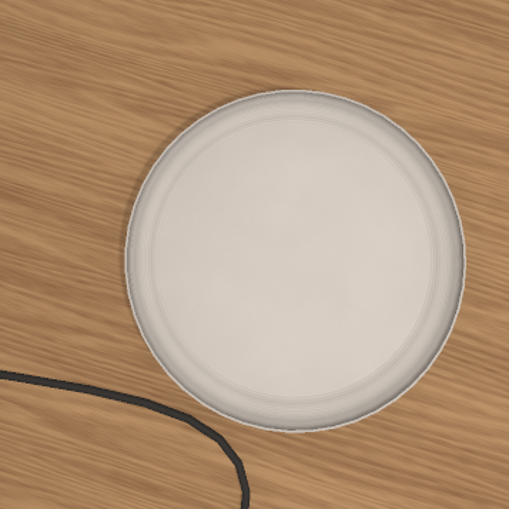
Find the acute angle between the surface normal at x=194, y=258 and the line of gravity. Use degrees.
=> 0°
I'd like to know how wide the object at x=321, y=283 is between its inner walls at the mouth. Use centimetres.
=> 19 cm
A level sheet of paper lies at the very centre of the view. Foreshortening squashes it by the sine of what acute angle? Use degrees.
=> 89°
